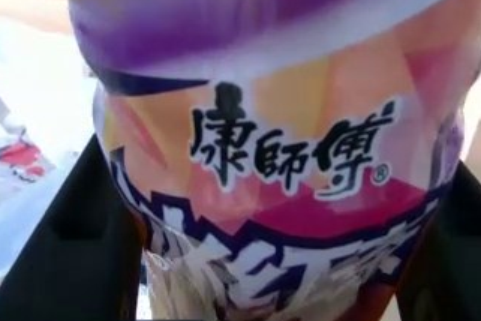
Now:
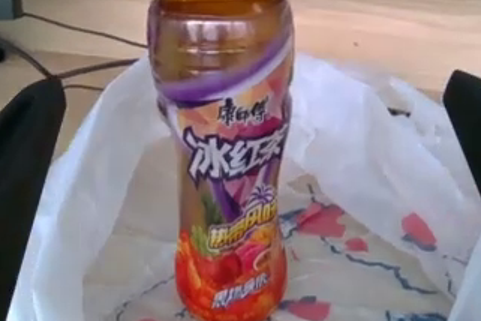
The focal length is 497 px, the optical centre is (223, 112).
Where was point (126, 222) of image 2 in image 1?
out of view
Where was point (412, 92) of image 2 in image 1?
hidden
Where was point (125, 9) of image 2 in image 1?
out of view
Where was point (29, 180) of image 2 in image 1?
on the gripper
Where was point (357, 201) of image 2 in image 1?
[49, 142]
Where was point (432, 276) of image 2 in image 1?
hidden
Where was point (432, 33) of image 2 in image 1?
hidden
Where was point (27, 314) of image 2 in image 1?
out of view
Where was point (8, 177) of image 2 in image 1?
on the gripper
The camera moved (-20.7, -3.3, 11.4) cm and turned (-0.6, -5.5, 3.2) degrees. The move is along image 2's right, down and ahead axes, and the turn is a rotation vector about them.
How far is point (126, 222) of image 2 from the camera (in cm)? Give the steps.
In image 1: out of view, so can't triangulate
Depth by eye ≈ 33.8 cm
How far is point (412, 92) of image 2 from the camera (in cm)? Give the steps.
In image 1: hidden, so can't triangulate
Depth by eye ≈ 35.8 cm
